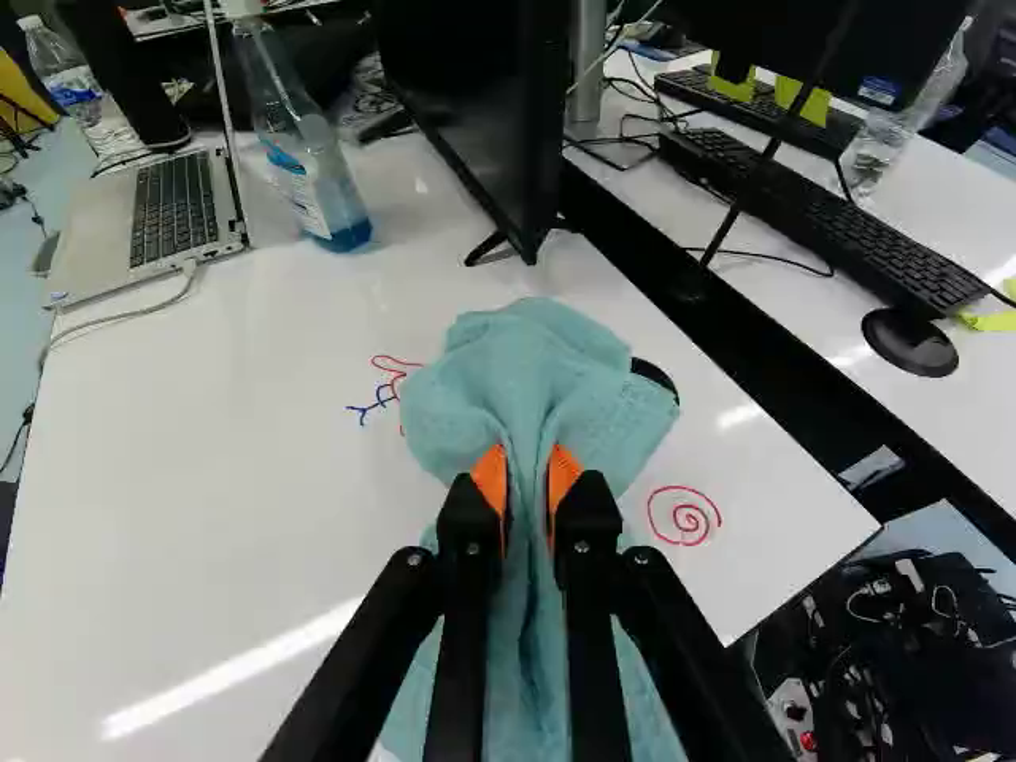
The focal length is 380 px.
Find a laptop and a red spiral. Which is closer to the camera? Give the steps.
Laptop: pixel (172, 215), depth ≈ 48.9 cm
Red spiral: pixel (685, 516), depth ≈ 28.3 cm
Depths: 28.3 < 48.9
Closer: red spiral
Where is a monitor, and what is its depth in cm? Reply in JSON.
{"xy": [477, 111], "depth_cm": 35.7}
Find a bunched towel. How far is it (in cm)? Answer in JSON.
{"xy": [540, 373], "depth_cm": 19.2}
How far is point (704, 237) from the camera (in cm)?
46.5
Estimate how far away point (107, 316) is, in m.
0.398
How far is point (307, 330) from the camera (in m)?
0.390
